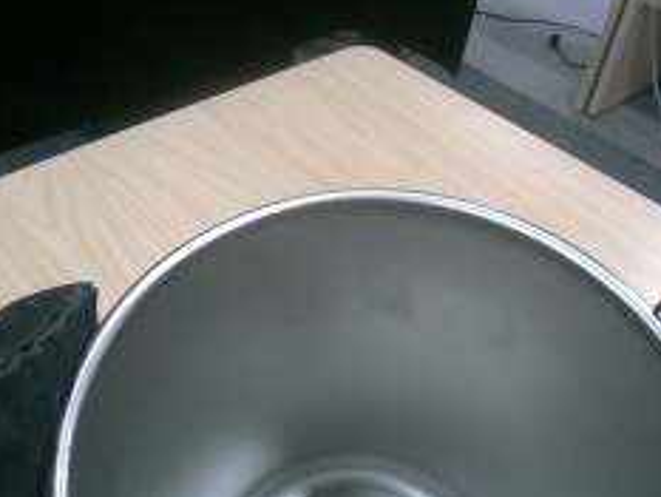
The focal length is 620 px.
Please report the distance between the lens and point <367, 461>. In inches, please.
The depth is 3.9 inches.
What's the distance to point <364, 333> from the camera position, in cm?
The camera is 9.5 centimeters from point <364, 333>.
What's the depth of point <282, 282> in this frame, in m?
Depth: 0.089 meters.
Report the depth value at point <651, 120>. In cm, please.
Close to 171.8 centimeters.
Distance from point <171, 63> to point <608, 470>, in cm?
About 122.5 centimeters.
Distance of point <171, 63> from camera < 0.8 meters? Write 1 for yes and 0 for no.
0
